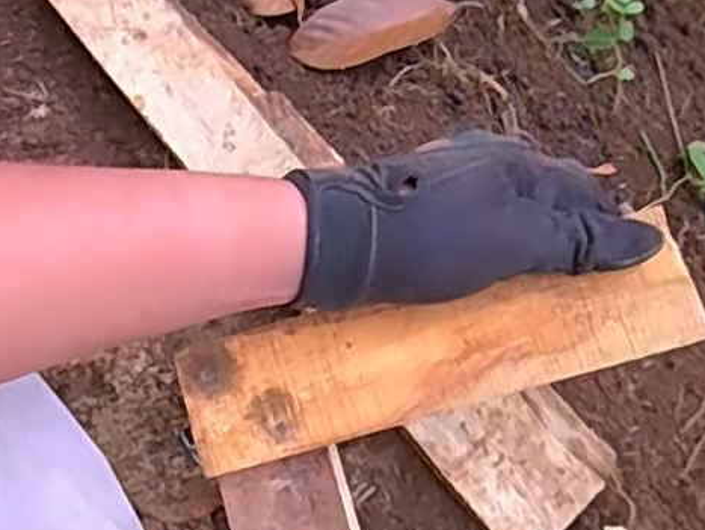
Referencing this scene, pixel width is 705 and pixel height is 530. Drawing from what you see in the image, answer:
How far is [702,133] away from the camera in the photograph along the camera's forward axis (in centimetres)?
81.4

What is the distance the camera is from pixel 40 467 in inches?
15.46

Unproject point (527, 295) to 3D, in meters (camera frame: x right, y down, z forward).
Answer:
(0.079, 0.014, 0.402)

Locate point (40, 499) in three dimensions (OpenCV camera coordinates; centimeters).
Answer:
(-13.4, 10.1, 38.4)

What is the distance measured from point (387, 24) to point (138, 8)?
189 millimetres

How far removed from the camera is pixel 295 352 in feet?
1.382

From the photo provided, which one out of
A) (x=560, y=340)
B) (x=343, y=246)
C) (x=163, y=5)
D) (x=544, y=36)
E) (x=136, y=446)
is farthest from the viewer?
(x=544, y=36)

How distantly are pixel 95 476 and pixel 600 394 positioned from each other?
0.342 metres

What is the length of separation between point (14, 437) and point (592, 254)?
0.261 metres

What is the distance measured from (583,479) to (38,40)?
48.8cm

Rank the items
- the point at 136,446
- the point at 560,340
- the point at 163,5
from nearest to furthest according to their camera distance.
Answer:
the point at 560,340, the point at 136,446, the point at 163,5

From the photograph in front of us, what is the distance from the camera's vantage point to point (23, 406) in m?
0.400

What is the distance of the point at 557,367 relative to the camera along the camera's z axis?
39.7 centimetres

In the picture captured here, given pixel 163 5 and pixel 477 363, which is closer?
pixel 477 363

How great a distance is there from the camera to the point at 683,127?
0.801 meters

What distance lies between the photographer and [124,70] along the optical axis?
0.611m

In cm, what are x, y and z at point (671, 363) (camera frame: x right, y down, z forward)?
(24.4, 7.5, 68.0)

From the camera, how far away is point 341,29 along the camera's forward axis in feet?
2.223

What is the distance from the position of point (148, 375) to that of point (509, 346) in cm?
24.2

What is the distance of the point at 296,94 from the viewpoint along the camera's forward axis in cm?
66.4

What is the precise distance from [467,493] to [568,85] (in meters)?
0.393

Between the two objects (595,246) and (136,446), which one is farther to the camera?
(136,446)

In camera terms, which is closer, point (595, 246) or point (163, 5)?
point (595, 246)
